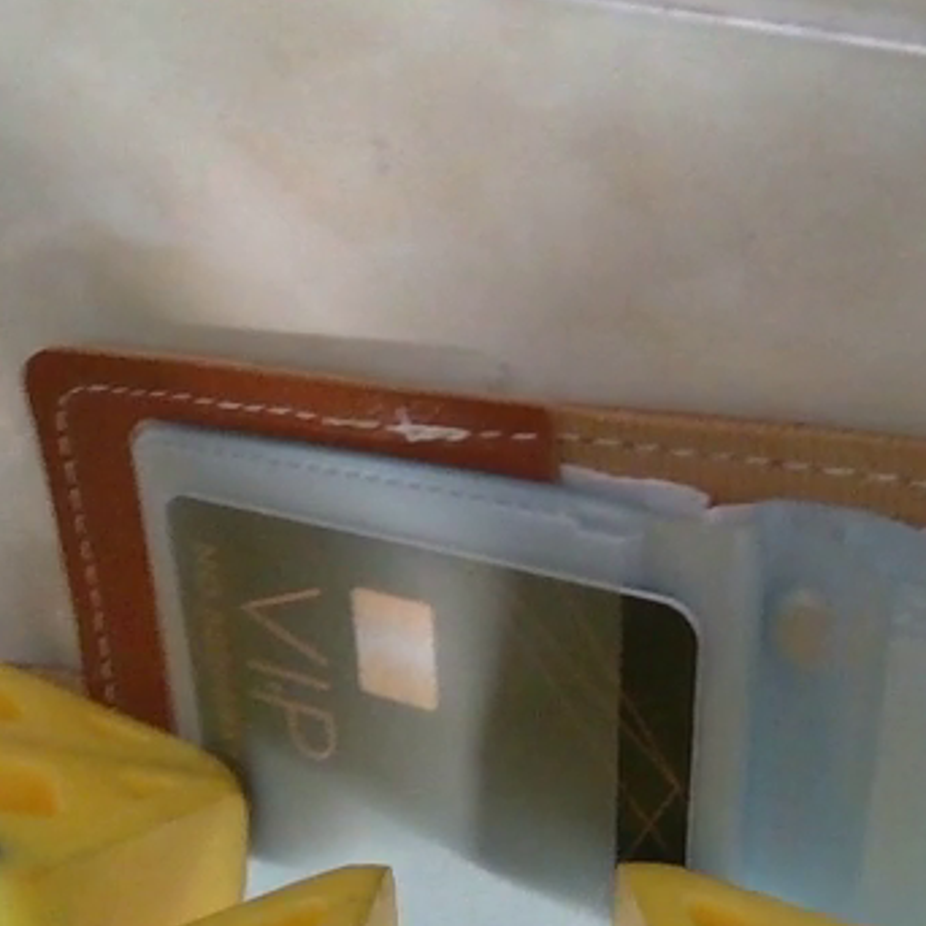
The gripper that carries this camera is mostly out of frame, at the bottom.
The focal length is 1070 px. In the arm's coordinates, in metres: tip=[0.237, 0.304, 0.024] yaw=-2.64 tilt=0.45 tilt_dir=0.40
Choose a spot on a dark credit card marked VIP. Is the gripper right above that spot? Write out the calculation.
Dark credit card marked VIP: pixel (407, 664)
Spot straight below the gripper: (530, 881)
Error right in the image ≈ -0.013 m
Error up in the image ≈ 0.018 m
Image right, in the arm's axes = (cos(yaw), sin(yaw)) = (cos(-2.64), sin(-2.64)) = (-0.877, -0.481)
Image up, in the arm's axes = (-sin(yaw), cos(yaw)) = (0.481, -0.877)
Move = error right · image right + error up · image up = -0.013 · (-0.877, -0.481) + 0.018 · (0.481, -0.877) = (0.020, -0.010) m
New position = tip + move = (0.237, 0.304) + (0.020, -0.010) = (0.257, 0.294) m
Length of the move = √(0.020² + (-0.010)²) = 0.022 m
Lined up (within 0.02 m)? 0.022 ≥ 0.02, so no
